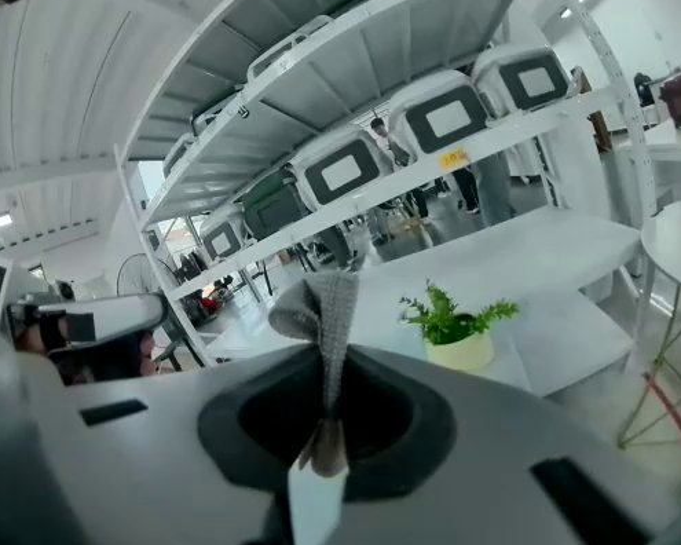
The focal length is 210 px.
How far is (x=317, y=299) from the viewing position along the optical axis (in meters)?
0.104

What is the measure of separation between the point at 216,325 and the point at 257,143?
3.265 m

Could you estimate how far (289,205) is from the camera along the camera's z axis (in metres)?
0.768

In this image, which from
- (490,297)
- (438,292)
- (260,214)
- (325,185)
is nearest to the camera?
(438,292)

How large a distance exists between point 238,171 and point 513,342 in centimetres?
126.6

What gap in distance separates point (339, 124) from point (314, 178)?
50.7 centimetres

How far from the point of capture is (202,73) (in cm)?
55.6

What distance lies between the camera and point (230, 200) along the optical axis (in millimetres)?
1253

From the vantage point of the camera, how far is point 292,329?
0.112 meters

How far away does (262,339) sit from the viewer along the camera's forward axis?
0.915 meters

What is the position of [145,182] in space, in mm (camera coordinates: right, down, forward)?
(-4283, -1818, 3185)

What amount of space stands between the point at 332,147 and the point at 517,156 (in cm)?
314.9

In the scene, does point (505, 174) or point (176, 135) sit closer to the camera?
point (176, 135)

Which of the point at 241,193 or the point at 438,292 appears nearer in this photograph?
the point at 438,292

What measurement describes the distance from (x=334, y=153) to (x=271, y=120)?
0.304m

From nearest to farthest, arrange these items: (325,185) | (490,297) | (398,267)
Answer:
(490,297) → (325,185) → (398,267)

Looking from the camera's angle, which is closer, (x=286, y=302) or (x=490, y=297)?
(x=286, y=302)

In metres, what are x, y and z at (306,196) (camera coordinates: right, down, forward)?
(-0.123, -0.272, 0.701)

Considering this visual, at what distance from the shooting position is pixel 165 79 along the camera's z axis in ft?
1.482

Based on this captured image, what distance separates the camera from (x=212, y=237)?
0.895 m

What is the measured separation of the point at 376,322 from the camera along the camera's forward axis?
2.175 ft

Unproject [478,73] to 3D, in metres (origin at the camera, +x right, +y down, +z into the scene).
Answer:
(0.428, -0.573, 0.386)

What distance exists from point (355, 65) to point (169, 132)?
1084 millimetres
